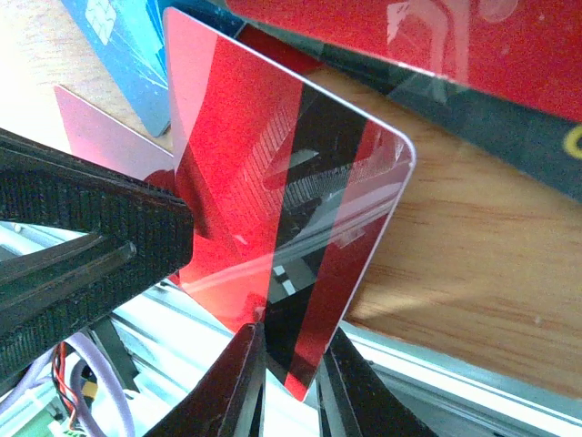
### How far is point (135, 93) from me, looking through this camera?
It's about 8.4cm away.

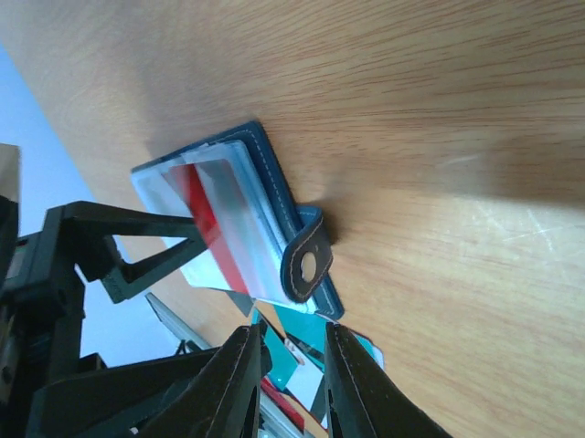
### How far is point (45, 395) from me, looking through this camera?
It's about 10.5cm away.

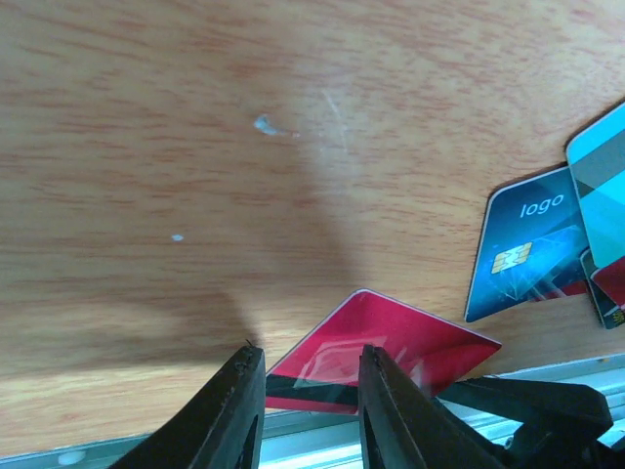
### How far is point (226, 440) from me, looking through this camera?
It's about 6.3cm away.

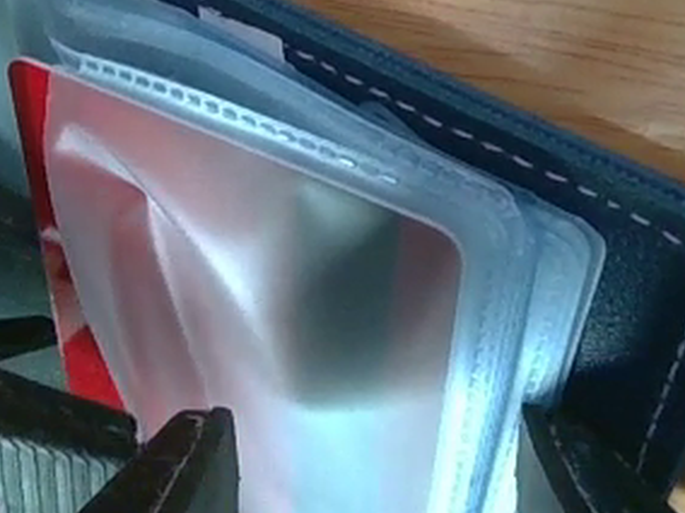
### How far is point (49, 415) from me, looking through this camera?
It's about 10.6cm away.

